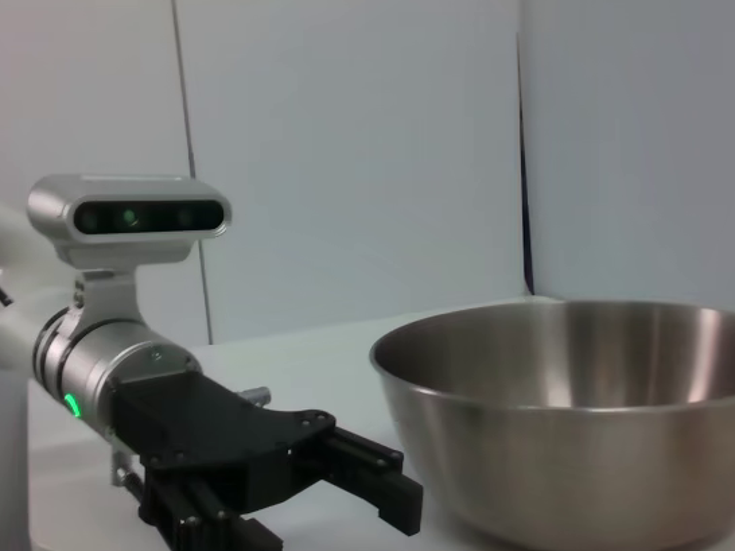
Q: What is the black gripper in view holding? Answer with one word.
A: Nothing
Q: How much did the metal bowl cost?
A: Can't tell from the photo.
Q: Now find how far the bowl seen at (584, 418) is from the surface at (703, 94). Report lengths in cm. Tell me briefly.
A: Approximately 49.9 cm.
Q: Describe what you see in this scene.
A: A robot arm with a black gripper and a silver camera mounted on it reaches in from the left, with a small green light glowing on its wrist. To the right, a shiny metal bowl sits on a white surface. Plain, pale panels stand behind them.
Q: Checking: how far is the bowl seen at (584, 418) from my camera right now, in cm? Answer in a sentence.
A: Its depth is about 36.1 cm.
